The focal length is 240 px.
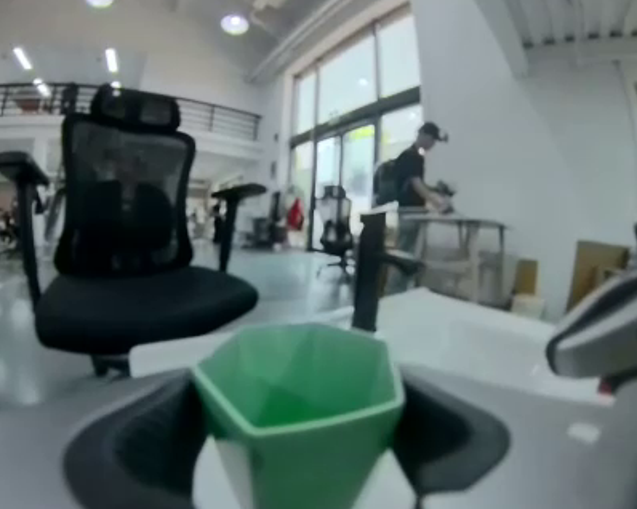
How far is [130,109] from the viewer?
2.138 ft

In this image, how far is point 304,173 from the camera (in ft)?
16.975

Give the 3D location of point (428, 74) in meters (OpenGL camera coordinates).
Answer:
(1.459, 2.289, -2.556)

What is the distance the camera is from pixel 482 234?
7.380 ft

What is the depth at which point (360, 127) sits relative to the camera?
3882 mm

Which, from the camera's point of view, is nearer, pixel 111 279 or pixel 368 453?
pixel 368 453

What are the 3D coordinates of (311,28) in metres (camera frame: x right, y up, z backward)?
(-0.034, 4.445, -3.669)

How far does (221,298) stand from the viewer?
1.699ft

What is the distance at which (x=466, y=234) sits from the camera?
1624 mm

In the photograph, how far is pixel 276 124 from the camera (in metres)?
5.371

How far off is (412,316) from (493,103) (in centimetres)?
293.9

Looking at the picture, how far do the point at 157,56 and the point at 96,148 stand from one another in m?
6.148

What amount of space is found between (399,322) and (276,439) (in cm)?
35.8

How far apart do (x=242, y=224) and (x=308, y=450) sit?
5.915 metres

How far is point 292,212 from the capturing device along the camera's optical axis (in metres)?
4.716

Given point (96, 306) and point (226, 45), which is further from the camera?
point (226, 45)

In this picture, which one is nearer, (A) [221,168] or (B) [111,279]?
(B) [111,279]

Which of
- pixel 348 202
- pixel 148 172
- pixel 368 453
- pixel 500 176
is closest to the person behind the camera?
pixel 368 453

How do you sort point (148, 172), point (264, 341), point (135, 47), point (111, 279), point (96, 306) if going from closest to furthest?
1. point (264, 341)
2. point (96, 306)
3. point (111, 279)
4. point (148, 172)
5. point (135, 47)

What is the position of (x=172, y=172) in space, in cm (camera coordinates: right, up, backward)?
(-55.9, 31.9, -79.8)

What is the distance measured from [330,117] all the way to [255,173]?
276.2 cm

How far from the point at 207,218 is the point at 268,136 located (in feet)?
8.731

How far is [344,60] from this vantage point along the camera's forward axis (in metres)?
4.006
